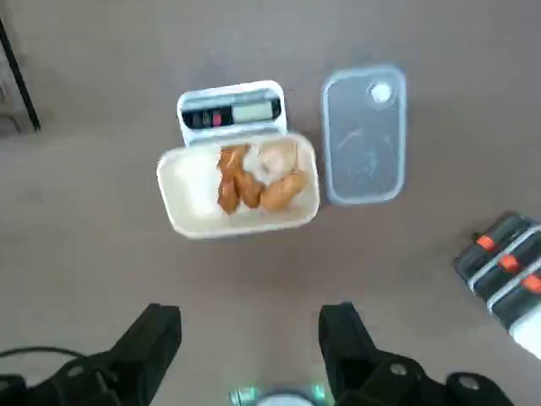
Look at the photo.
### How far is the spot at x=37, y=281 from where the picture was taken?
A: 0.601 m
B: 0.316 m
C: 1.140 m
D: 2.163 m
A

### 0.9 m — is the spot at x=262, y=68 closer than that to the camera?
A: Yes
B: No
A

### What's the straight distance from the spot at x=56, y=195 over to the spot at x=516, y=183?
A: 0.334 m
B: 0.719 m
B

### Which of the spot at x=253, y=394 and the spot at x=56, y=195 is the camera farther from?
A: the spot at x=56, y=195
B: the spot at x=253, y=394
B

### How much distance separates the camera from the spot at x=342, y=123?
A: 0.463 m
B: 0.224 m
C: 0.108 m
A

